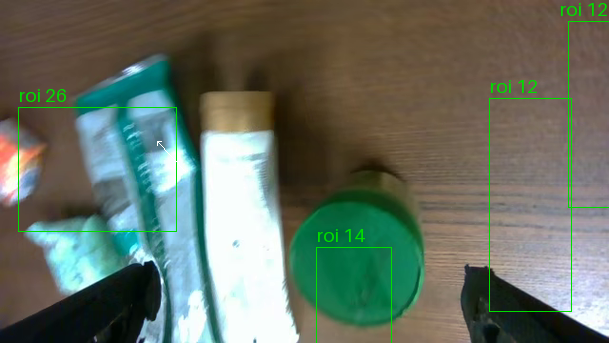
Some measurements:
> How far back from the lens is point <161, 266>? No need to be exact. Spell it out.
two hundred sixty-seven millimetres
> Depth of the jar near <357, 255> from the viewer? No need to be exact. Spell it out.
one hundred forty-seven millimetres
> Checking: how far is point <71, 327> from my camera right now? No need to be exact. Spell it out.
sixty-five millimetres
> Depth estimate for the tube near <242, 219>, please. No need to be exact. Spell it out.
two hundred seventeen millimetres
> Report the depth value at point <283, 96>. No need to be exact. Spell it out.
two hundred thirty-three millimetres
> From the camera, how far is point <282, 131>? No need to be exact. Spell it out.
two hundred thirty-eight millimetres
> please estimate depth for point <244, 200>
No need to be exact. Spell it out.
two hundred eleven millimetres
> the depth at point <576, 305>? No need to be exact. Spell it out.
one hundred ninety-five millimetres
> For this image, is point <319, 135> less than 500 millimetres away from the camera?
yes
